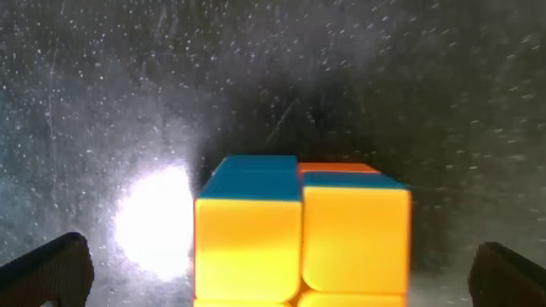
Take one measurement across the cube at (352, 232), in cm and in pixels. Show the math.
Real span ~ 2.5 cm
Endpoints: (304, 232), (410, 233)
Span in pixels = sqrt((410 - 304)**2 + (233 - 232)**2) = 106 px
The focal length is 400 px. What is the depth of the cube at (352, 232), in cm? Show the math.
Depth = focal length * real span / span in pixels = 400 * 2.5 / 106 = 9.4 cm
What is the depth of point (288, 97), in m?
0.142
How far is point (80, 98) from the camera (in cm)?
14.7
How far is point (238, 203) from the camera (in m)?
0.091
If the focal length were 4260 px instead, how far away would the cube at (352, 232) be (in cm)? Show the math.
Depth = focal length * real span / span in pixels = 4260 * 2.5 / 106 = 100.5 cm
